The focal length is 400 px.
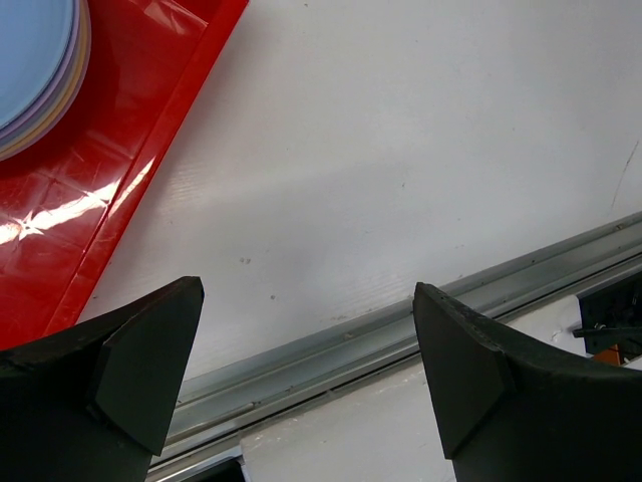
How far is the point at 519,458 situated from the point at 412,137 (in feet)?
1.106

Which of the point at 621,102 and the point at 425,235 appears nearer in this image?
the point at 425,235

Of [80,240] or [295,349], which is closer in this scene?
[80,240]

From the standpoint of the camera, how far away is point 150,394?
0.109 meters

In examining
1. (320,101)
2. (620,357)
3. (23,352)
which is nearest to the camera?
(23,352)

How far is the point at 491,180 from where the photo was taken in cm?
40.8

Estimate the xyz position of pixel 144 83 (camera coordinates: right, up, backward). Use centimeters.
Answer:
(-13.2, 12.0, -29.3)

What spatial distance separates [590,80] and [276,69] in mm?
364

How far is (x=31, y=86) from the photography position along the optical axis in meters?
0.213

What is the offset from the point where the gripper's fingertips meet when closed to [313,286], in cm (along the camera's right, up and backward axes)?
(-0.1, -2.1, -20.5)

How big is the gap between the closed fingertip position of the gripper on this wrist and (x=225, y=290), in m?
0.196

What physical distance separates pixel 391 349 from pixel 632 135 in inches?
15.55

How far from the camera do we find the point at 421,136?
0.378 meters

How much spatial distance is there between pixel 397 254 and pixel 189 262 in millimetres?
191

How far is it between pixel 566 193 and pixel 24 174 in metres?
0.515

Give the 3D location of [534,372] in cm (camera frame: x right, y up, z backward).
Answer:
(3.6, -2.1, -6.6)

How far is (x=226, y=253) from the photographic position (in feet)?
1.073

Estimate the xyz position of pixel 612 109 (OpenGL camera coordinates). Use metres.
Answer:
(0.342, 0.158, -0.457)

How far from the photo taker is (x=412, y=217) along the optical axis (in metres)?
0.382

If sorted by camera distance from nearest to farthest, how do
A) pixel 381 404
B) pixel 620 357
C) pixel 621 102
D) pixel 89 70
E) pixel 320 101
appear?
pixel 89 70, pixel 320 101, pixel 381 404, pixel 621 102, pixel 620 357

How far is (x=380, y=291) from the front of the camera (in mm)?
377

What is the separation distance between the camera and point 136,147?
294 millimetres

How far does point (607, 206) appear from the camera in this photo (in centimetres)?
46.7

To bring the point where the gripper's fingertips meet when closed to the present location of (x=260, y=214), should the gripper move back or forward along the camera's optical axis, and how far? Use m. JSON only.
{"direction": "forward", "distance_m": 0.184}

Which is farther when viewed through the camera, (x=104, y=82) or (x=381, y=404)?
(x=381, y=404)

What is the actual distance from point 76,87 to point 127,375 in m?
0.231

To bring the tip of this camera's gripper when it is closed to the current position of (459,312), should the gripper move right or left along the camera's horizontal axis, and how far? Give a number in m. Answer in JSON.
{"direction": "right", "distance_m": 0.044}
